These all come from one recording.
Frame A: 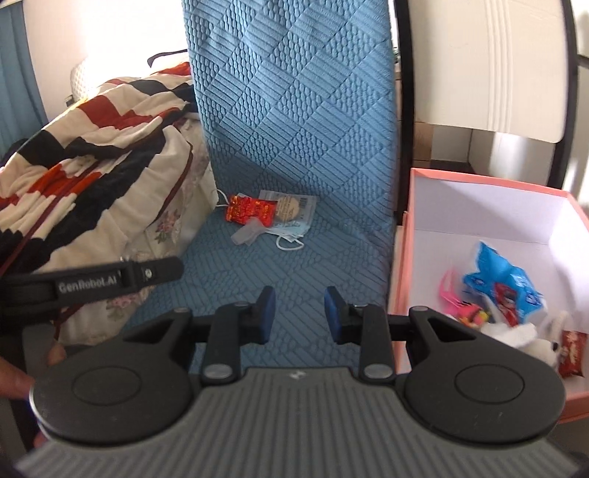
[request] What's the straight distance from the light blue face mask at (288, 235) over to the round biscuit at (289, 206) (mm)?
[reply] 66
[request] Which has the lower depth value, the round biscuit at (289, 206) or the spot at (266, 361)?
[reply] spot at (266, 361)
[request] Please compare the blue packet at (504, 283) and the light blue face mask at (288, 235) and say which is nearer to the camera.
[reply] blue packet
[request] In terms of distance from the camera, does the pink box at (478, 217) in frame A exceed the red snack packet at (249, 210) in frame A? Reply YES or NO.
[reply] NO
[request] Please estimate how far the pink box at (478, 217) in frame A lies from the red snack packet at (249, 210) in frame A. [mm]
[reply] 429
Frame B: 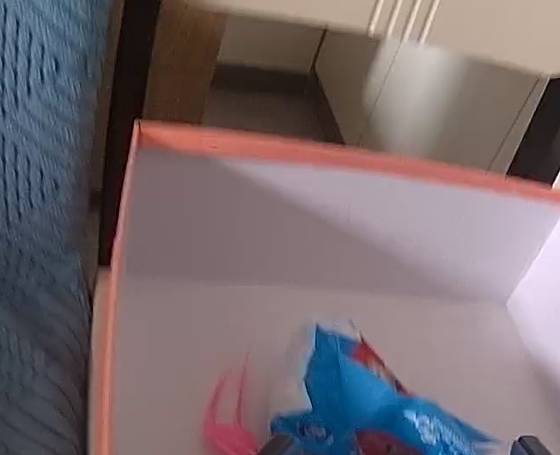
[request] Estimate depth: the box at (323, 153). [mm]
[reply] 398
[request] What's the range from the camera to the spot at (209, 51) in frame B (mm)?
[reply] 903
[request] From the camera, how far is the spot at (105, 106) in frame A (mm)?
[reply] 564
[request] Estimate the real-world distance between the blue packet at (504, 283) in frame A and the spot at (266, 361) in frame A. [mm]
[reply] 318
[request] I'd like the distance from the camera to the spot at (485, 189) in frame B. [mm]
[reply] 424
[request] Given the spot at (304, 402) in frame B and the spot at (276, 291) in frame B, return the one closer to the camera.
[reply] spot at (304, 402) in frame B
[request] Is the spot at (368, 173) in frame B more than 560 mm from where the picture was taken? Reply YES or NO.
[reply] NO
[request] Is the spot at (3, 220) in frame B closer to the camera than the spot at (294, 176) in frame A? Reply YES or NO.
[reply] YES
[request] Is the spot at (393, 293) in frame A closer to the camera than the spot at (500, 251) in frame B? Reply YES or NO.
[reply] YES
